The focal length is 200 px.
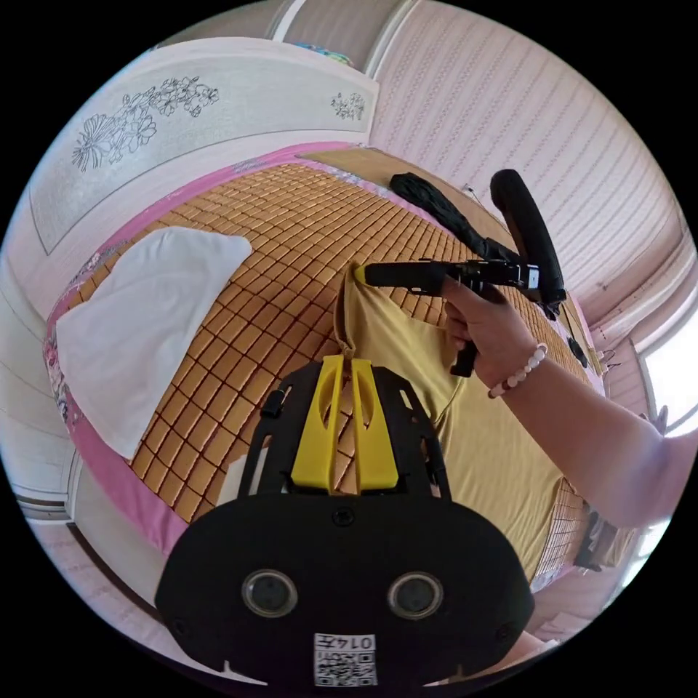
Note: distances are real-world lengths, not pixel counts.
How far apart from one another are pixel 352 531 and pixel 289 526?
0.017 metres

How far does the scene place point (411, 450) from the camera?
0.228 feet

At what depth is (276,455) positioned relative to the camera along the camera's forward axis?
0.216 feet

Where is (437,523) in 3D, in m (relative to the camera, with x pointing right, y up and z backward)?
(0.023, -0.046, -0.042)

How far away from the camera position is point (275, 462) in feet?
0.208

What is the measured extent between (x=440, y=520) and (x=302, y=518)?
38 millimetres

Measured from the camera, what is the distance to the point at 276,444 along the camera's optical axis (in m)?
0.070

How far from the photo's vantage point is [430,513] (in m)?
0.045

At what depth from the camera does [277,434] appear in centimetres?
7.3

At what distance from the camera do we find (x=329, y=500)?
49 millimetres

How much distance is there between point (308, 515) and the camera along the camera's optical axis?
0.147ft

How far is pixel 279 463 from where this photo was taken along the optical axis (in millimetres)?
63

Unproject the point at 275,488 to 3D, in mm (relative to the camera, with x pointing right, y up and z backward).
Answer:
(-25, -43, -55)

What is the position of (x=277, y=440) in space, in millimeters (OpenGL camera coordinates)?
(-29, -32, -71)
